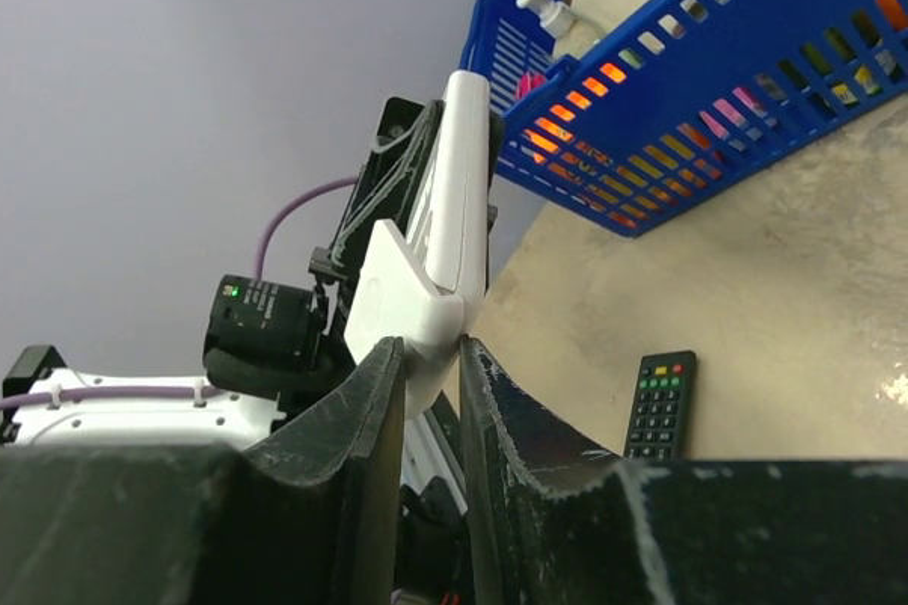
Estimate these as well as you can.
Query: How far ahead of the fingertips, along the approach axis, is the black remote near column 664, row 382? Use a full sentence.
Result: Counting only the direction the gripper points, the black remote near column 664, row 382 is ahead of the jaw tips by 0.146 m.
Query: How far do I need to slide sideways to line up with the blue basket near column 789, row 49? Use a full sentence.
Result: In the left-right direction, the blue basket near column 789, row 49 is displaced from the claw by 0.235 m right.
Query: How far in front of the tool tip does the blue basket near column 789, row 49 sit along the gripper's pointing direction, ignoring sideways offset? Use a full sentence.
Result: The blue basket near column 789, row 49 lies ahead of the gripper tips, along the gripper axis, by 0.284 m.
